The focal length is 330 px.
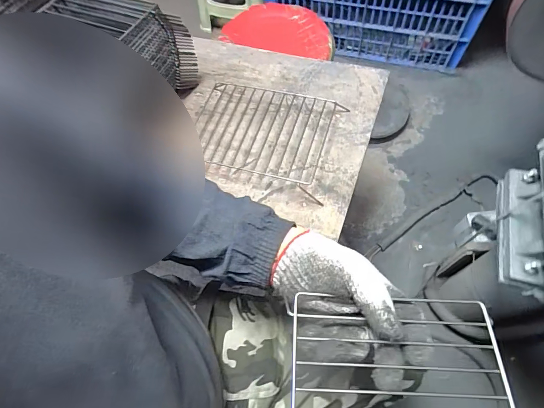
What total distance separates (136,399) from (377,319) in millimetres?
211

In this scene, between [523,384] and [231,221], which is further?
[523,384]

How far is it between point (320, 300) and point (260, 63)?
1.916 ft

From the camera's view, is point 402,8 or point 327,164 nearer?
point 327,164

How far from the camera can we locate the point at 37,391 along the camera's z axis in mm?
215

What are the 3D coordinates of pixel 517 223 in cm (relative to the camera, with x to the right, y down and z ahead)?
(38.3, 3.0, 50.0)

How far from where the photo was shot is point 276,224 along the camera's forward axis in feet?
1.234

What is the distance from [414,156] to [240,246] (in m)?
1.005

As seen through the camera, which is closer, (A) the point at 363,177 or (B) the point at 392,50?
(A) the point at 363,177

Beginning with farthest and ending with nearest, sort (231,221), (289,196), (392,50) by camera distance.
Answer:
1. (392,50)
2. (289,196)
3. (231,221)

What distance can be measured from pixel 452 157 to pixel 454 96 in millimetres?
353

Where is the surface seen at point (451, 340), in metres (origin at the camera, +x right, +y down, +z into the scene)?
(0.473, 0.357, 0.852)

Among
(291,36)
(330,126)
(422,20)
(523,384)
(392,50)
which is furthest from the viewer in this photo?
(392,50)

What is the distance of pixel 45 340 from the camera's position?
0.220 m

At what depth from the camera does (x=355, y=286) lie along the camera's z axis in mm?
304

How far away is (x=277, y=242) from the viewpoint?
0.366 metres

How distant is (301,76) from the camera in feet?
2.315

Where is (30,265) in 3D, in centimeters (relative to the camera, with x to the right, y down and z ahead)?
(-15.1, 3.8, 21.8)

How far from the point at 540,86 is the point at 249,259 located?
132.3 cm

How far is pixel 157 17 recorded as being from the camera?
1.919ft

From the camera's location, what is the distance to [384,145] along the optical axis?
3.915ft

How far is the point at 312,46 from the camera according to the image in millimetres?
934

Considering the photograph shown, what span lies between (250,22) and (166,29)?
516mm
